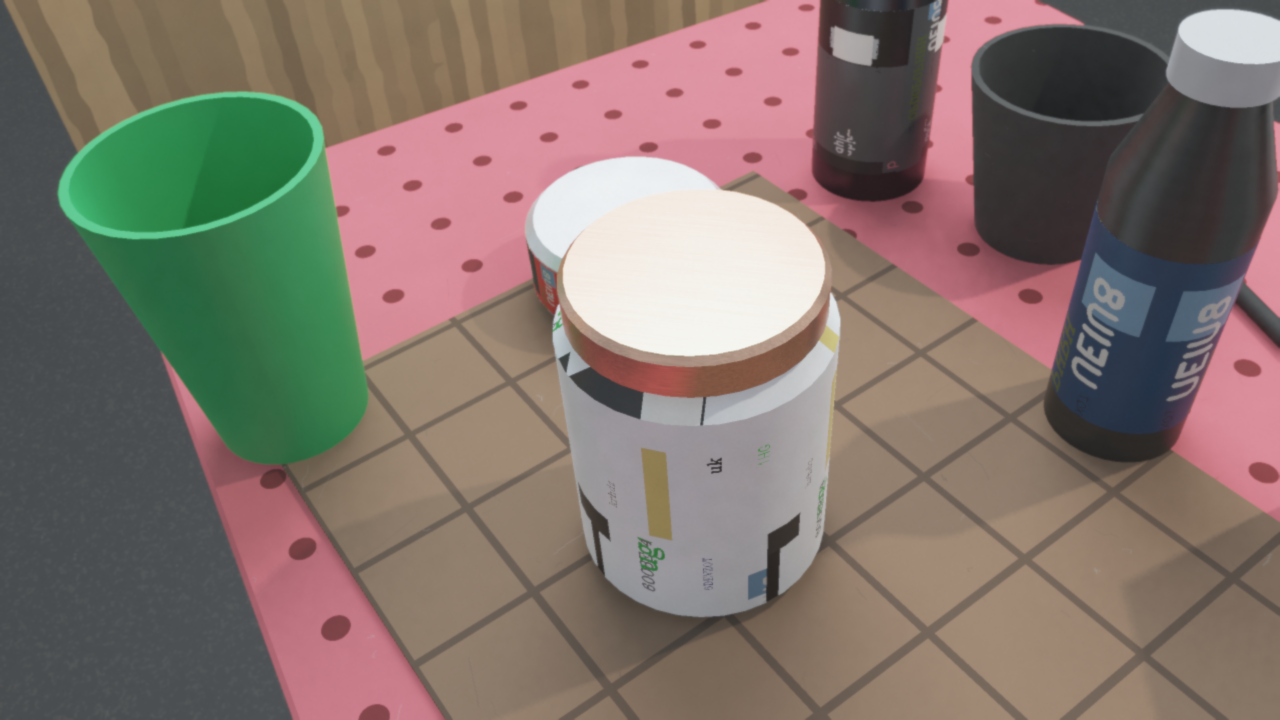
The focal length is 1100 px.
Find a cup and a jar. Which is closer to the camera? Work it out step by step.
Cup: at (236, 275), depth ~ 33.8 cm
Jar: at (699, 396), depth ~ 28.0 cm
Comparison: 28.0 < 33.8
Closer: jar
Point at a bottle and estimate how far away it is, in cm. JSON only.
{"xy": [1170, 243], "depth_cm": 32.1}
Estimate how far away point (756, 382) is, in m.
0.281
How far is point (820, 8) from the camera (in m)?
0.467
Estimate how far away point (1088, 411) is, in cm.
37.7
